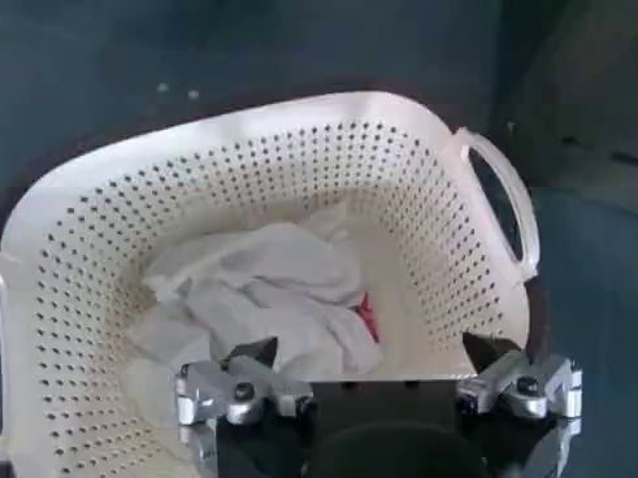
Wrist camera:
### Tell me which of pixel (102, 248) and pixel (140, 72) is more distant from the lens.
1) pixel (102, 248)
2) pixel (140, 72)
2

### Tell me which of pixel (424, 331) and pixel (185, 124) is more distant from the lens.
1) pixel (424, 331)
2) pixel (185, 124)
1

### Tell me which of pixel (5, 305) and pixel (325, 168) is more distant from the lens.
1) pixel (325, 168)
2) pixel (5, 305)
1

